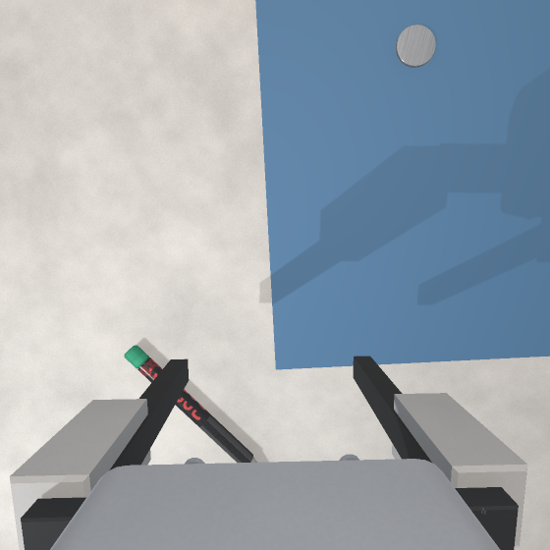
Under 20 cm from my fingertips to the pen?
Yes.
Under 9.4 cm from my fingertips to the coin?
No.
Under 13 cm from my fingertips to the point at column 74, row 28?
No.
Under 20 cm from my fingertips to the point at column 450, row 349?
Yes.
Under 9 cm from my fingertips to the point at column 131, row 323?
No.
